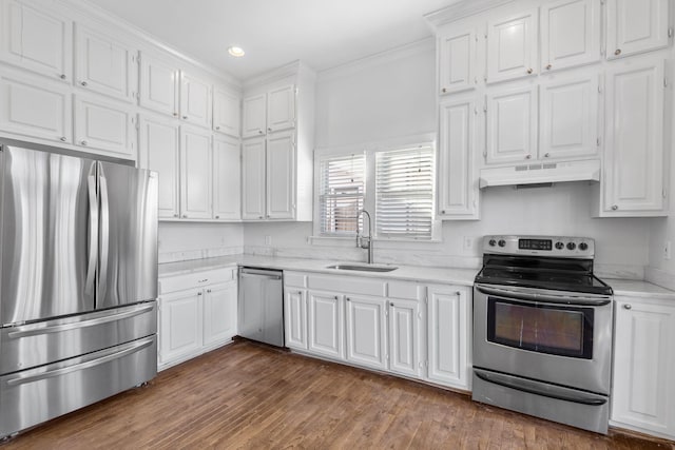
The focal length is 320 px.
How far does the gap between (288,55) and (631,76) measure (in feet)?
9.72

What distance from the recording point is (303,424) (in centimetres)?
218

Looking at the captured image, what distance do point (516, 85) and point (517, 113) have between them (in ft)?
0.72

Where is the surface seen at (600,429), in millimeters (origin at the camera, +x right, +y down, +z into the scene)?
(1657, 1288, 2035)

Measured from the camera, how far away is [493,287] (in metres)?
2.32

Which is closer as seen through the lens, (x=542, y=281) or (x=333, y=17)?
(x=542, y=281)

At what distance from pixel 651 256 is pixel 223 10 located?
12.6 ft

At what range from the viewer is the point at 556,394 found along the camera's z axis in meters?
2.13

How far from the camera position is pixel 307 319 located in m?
3.16

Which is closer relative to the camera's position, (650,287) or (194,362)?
(650,287)

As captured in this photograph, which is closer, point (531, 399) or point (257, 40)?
point (531, 399)

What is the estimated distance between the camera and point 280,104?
12.5 feet

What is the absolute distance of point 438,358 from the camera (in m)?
2.54

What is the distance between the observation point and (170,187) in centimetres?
330

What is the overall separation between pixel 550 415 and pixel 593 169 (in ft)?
5.65

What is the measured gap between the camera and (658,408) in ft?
6.43

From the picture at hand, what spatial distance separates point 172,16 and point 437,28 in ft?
7.57

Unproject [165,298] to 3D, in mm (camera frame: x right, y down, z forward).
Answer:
(-1536, 658, 2879)

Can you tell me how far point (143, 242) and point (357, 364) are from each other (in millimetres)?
2077

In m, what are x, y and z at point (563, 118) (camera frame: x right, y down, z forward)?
(1.67, -0.79, 2.39)

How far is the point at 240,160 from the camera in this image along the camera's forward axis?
13.4 ft
